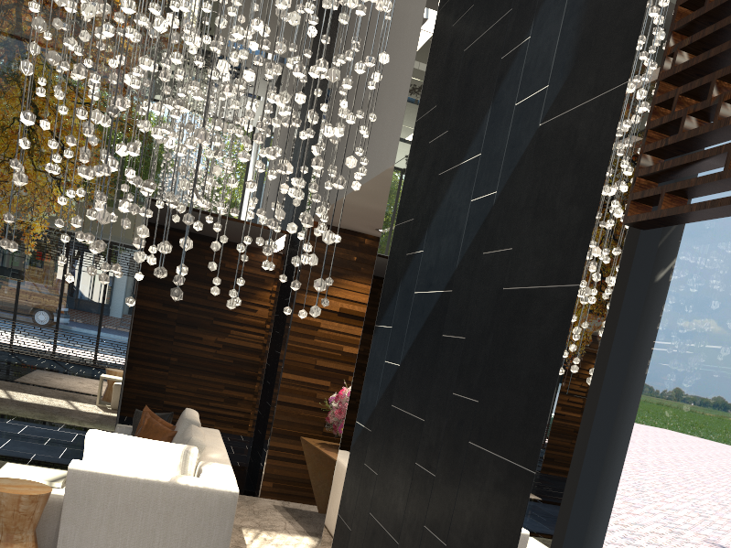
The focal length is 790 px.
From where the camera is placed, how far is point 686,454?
1621 millimetres

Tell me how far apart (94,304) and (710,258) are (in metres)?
8.03

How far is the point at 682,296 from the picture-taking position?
5.92 ft

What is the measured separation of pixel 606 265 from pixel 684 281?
38 cm

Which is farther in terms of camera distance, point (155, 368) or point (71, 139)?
point (155, 368)

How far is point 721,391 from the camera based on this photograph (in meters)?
1.58

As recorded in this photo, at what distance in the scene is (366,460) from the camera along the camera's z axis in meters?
4.12

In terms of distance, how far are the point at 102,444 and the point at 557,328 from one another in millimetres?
3521

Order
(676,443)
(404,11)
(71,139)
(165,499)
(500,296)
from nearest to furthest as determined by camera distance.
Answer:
(676,443) → (71,139) → (500,296) → (165,499) → (404,11)

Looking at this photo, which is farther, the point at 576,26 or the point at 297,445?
the point at 297,445

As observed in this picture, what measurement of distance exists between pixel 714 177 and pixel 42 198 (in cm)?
733

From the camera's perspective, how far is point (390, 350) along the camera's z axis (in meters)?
4.14

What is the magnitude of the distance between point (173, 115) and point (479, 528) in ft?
6.51

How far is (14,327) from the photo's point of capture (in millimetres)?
8683

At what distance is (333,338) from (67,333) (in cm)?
300

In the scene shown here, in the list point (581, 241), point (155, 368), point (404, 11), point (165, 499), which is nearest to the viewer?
point (581, 241)

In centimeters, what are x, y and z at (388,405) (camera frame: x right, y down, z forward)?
(11, 65, 394)

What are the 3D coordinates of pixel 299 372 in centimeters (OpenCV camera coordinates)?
(-66, 98, 797)

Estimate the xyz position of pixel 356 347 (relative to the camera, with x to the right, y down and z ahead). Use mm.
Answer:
(-95, 732, 8099)

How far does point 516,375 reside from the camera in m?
2.56

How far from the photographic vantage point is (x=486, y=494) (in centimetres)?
255

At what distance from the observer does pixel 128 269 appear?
897cm

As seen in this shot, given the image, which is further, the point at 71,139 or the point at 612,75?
the point at 71,139
